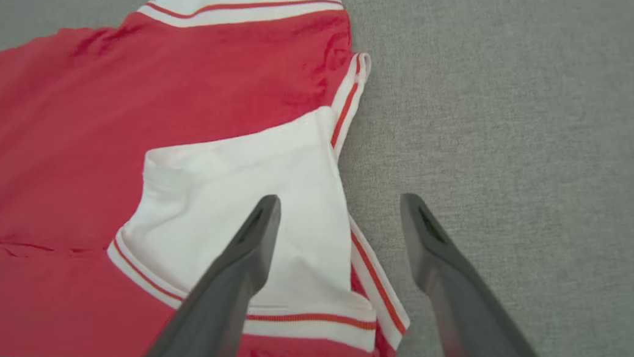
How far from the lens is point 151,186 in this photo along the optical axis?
0.572 ft

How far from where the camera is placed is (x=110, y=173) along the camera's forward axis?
0.668 ft

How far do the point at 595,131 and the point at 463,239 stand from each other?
99 millimetres

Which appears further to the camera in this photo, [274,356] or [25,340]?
[25,340]

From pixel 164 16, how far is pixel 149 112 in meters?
0.080

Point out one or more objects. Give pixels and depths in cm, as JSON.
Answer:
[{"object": "white sleeve", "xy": [242, 203], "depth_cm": 16.8}]

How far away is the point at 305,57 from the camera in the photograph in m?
0.194

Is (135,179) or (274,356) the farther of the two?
(135,179)

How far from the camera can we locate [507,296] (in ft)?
0.498

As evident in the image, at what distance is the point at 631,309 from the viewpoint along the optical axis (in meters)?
0.141

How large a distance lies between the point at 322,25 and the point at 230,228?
0.141 meters

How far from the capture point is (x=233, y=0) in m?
0.217

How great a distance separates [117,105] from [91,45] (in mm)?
64

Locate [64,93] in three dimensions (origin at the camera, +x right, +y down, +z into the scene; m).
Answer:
(-0.193, -0.065, 0.230)

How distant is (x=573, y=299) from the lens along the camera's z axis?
14.7 centimetres

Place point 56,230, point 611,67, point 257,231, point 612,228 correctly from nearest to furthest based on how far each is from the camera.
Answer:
point 257,231 → point 612,228 → point 611,67 → point 56,230

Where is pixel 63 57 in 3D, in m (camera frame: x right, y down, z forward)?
(-0.201, -0.096, 0.238)

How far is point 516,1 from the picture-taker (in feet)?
0.634
